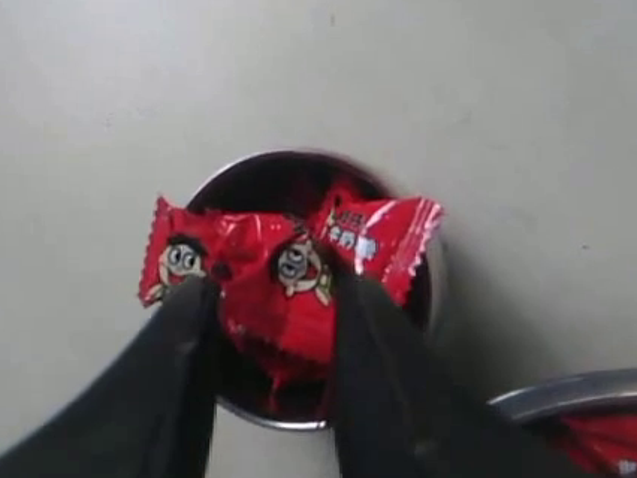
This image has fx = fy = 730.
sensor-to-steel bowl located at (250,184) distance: 19.5 centimetres
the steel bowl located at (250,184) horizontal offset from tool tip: left by 0.6 centimetres
